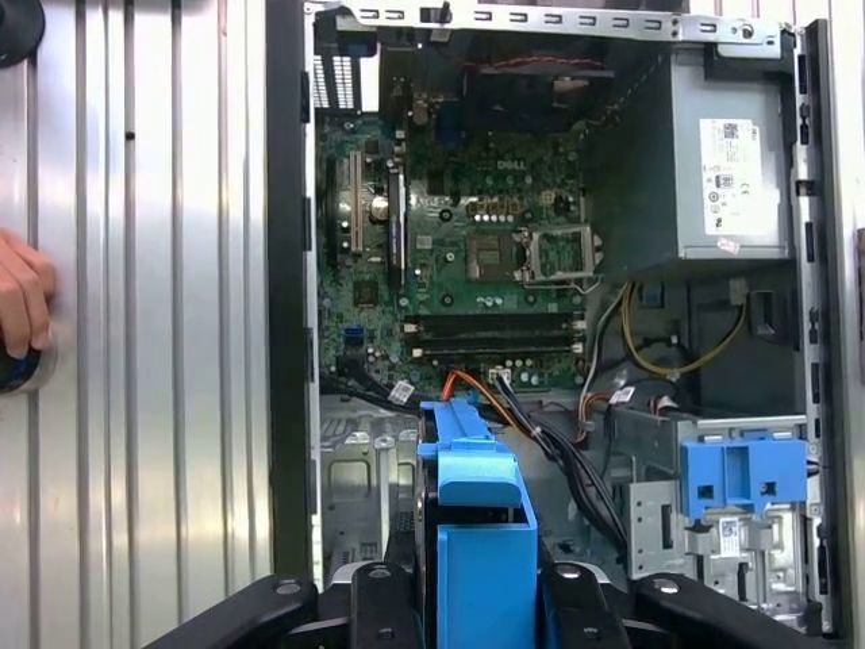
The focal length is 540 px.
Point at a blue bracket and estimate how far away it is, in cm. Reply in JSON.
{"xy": [752, 472], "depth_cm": 33.4}
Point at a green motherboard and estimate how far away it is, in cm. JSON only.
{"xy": [484, 298], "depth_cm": 47.7}
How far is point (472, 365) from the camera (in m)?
0.460
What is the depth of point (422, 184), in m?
0.474
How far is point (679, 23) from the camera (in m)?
0.338
